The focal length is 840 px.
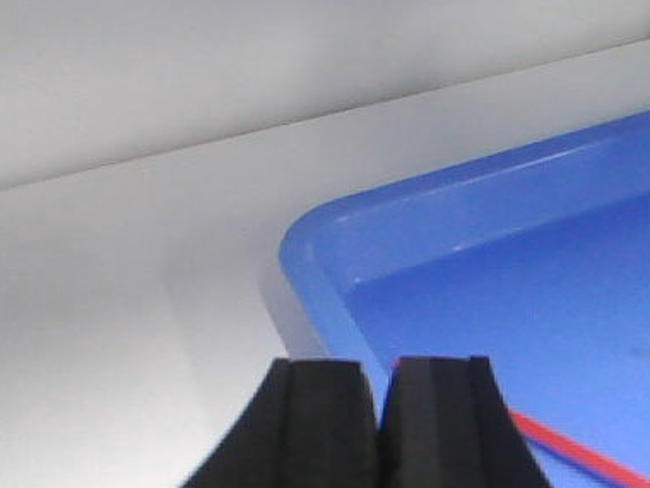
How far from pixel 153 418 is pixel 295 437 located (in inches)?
9.23

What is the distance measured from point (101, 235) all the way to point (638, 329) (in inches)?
10.17

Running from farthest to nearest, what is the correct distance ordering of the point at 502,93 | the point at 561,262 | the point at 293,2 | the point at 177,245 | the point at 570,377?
1. the point at 502,93
2. the point at 293,2
3. the point at 177,245
4. the point at 561,262
5. the point at 570,377

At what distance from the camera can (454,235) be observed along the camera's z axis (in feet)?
1.205

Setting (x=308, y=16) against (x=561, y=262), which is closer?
(x=561, y=262)

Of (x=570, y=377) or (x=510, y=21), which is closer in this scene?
(x=570, y=377)

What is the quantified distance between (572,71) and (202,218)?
0.821 ft

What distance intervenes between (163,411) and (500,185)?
170 mm

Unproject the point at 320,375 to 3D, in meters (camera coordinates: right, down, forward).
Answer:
(0.000, 0.017, 0.110)

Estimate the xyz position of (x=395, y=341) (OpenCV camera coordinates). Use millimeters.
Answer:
(28, 38, 328)

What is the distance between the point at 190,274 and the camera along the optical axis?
15.38 inches

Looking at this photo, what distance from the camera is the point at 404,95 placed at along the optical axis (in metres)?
0.514

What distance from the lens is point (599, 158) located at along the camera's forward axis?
0.380m

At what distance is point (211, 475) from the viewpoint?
0.289ft

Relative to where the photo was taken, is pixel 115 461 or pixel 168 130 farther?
pixel 168 130

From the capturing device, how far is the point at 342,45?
483 millimetres

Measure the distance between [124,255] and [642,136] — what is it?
25.1 cm

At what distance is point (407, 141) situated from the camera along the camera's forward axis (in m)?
0.468

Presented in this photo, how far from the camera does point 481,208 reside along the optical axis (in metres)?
0.369

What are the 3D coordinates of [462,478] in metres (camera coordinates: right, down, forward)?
(0.014, 0.024, 0.087)

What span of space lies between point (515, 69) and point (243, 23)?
18.2cm

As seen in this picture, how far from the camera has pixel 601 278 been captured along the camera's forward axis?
0.343 m

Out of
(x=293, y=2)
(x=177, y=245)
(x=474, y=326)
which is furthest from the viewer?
(x=293, y=2)
